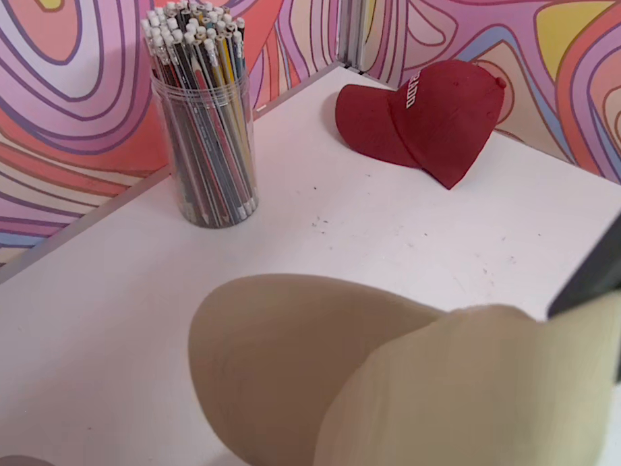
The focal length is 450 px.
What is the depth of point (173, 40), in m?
0.351
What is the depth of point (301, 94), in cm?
68.4
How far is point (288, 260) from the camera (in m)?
0.467
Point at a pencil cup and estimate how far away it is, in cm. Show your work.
Position in the image: (203, 114)
Opposite edges: (169, 156), (251, 143)
Size in the image = √((251 - 169)² + (156 - 143)²) = 83 px
Actual size ≈ 7.7 cm
Depth = focal length × actual size / size in the image = 450 × 7.7 / 83 = 41.7 cm
